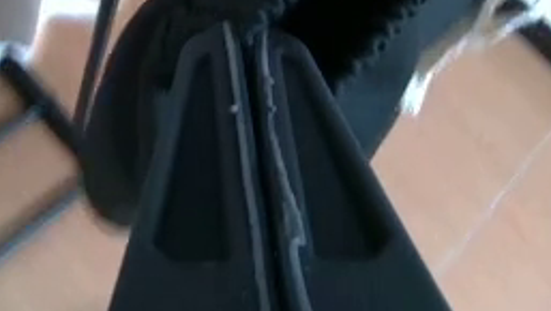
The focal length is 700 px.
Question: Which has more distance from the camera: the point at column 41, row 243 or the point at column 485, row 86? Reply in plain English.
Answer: It would be the point at column 485, row 86.

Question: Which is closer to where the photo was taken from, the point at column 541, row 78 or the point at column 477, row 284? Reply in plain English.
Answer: Looks like the point at column 477, row 284.

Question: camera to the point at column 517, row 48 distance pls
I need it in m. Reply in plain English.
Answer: Close to 1.6m.

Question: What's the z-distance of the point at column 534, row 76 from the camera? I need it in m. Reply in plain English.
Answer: Roughly 1.6m from the viewpoint.

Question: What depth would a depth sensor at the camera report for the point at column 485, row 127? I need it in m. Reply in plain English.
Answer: Somewhere near 1.5m.

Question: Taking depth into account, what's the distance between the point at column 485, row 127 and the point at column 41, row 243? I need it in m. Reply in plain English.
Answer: ~0.9m

